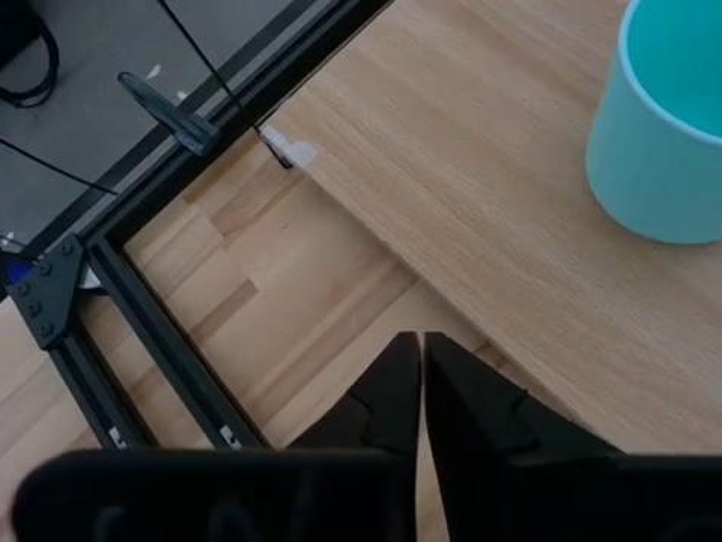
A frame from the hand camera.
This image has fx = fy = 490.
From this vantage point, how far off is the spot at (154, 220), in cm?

About 36.0 centimeters.

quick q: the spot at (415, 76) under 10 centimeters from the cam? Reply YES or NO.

NO

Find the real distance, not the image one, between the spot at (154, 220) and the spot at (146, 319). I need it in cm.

That's roughly 8.2 centimeters.

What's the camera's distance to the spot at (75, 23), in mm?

Somewhere near 1797 millimeters.

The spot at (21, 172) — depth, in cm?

Looks like 162.0 centimeters.

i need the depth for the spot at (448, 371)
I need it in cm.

It's about 8.3 centimeters away.

